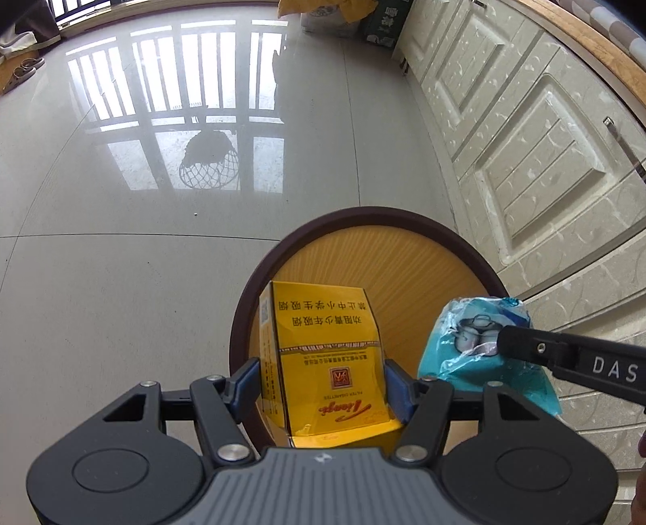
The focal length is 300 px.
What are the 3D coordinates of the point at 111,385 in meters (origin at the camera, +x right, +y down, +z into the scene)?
(-0.338, 0.146, 0.381)

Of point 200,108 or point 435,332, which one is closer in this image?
point 435,332

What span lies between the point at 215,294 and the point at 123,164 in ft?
1.35

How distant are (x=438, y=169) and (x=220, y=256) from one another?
56.3 centimetres

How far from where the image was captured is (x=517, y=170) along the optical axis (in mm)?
383

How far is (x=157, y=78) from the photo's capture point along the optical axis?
66.3 cm

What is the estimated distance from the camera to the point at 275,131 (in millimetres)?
627

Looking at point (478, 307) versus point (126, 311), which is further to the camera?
point (126, 311)

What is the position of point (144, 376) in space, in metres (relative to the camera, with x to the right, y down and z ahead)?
(-0.277, 0.129, 0.399)

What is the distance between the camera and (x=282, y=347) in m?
0.13

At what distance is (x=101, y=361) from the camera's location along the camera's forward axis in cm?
39.0

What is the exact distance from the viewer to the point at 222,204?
0.53 meters

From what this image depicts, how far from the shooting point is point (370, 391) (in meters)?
0.13

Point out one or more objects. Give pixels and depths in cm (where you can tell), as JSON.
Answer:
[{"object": "yellow cigarette box", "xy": [327, 355], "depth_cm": 13.3}, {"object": "floor", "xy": [120, 282], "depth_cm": 44.3}, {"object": "round bin", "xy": [403, 258]}, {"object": "wrapper", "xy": [480, 343], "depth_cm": 16.5}]

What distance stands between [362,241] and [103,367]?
445 millimetres

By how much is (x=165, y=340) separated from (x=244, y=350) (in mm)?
308

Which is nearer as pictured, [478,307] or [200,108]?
[478,307]

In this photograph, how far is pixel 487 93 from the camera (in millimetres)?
425
